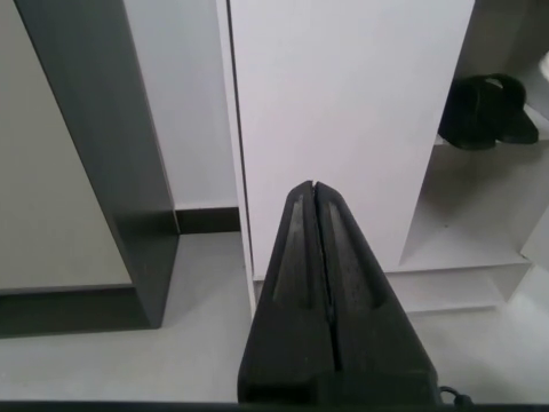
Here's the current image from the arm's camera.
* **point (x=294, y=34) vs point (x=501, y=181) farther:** point (x=501, y=181)
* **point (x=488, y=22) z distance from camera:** 62.2 centimeters
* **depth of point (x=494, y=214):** 69.0 centimeters
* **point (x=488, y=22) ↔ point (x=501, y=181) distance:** 27.8 centimeters
